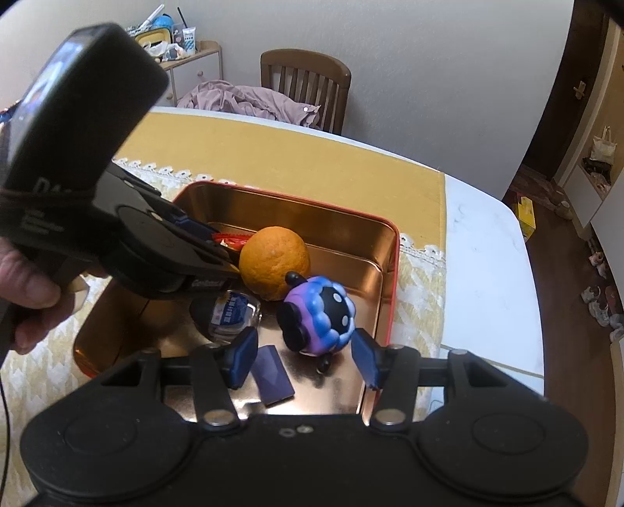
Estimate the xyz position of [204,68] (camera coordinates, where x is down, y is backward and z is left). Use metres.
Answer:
(-0.782, -0.900, 0.397)

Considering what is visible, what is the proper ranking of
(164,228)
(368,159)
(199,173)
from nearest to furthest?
1. (164,228)
2. (199,173)
3. (368,159)

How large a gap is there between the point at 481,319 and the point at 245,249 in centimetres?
22.2

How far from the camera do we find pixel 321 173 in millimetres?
352

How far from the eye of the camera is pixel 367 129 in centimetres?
102.9

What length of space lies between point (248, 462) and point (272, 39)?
122.0 centimetres

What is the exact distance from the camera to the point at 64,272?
3.98 inches

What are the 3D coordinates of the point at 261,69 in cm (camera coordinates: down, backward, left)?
(-77.9, -94.3, 17.6)

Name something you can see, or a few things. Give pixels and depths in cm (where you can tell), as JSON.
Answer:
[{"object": "bench", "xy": [487, 249], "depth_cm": 29.5}, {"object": "purple toy", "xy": [319, 315], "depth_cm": 16.6}, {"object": "dark flat card", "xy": [273, 376], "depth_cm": 17.8}, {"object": "yellow cloth", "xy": [312, 163], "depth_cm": 36.5}, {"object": "small clear jar", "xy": [234, 315]}]

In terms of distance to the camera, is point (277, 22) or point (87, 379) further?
point (277, 22)

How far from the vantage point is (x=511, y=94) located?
2.243ft

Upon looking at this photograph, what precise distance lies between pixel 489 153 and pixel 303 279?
42.89 inches

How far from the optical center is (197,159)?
0.365 metres

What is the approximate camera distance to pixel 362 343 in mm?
116

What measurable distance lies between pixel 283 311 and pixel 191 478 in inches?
5.41

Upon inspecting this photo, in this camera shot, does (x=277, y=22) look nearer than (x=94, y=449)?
No

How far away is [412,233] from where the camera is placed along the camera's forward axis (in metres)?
0.297

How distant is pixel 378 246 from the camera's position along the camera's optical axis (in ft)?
0.758
